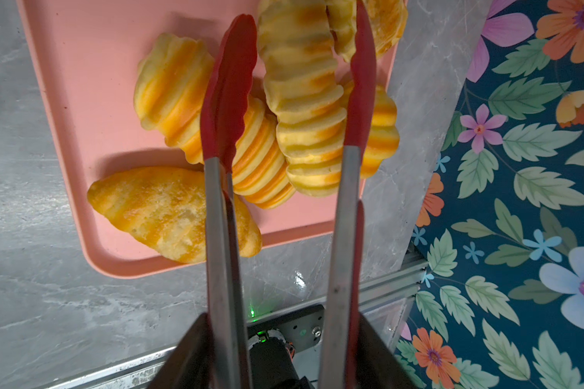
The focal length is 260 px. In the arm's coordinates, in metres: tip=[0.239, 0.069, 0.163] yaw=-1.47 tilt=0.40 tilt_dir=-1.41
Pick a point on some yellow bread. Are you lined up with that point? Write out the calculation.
Yellow bread: at (150, 201)
Going straight down, the gripper lands at: (276, 324)
Error right in the picture ≈ -0.045 m
Error up in the picture ≈ -0.004 m
Picture right, in the arm's axes = (cos(yaw), sin(yaw)) = (cos(-1.47), sin(-1.47)) = (0.101, -0.995)
Picture up, in the arm's axes = (-sin(yaw), cos(yaw)) = (0.995, 0.101)
Move = error right × picture right + error up × picture up = -0.045 × (0.101, -0.995) + (-0.004) × (0.995, 0.101) = (-0.009, 0.044) m
Goal = tip + move = (0.239, 0.069) + (-0.009, 0.044) = (0.230, 0.113) m
Distance to move = √((-0.009)² + 0.044²) = 0.045 m
Lined up (within 0.02 m)? 0.045 ≥ 0.02, so no
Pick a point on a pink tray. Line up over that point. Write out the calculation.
Pink tray: at (96, 5)
Going straight down, the gripper lands at: (276, 324)
Error right in the picture ≈ -0.052 m
Error up in the picture ≈ 0.108 m
Picture right, in the arm's axes = (cos(yaw), sin(yaw)) = (cos(-1.47), sin(-1.47)) = (0.101, -0.995)
Picture up, in the arm's axes = (-sin(yaw), cos(yaw)) = (0.995, 0.101)
Move = error right × picture right + error up × picture up = -0.052 × (0.101, -0.995) + 0.108 × (0.995, 0.101) = (0.102, 0.063) m
Goal = tip + move = (0.239, 0.069) + (0.102, 0.063) = (0.341, 0.132) m
Distance to move = √(0.102² + 0.063²) = 0.120 m
Already lined up (within 0.02 m)? 0.120 ≥ 0.02, so no
